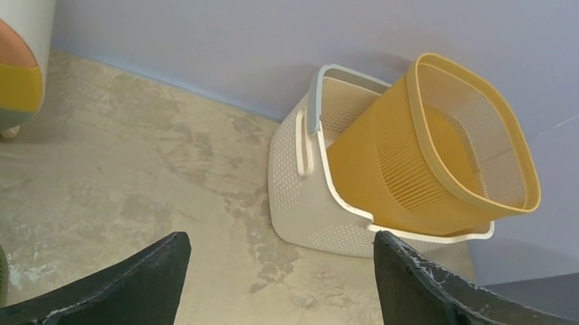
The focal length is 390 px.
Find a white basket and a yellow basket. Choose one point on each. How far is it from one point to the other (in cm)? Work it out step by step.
White basket: at (317, 222), depth: about 58.0 cm
Yellow basket: at (432, 162), depth: about 48.2 cm
Difference in the image plane: about 16.5 cm
Depth difference = 58.0 - 48.2 = 9.8 cm
Total distance = sqrt(difference in the image plane^2 + depth difference^2) = sqrt(16.5^2 + 9.8^2) = 19.2 cm
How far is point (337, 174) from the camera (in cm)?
63.7
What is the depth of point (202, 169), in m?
0.645
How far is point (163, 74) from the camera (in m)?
0.670
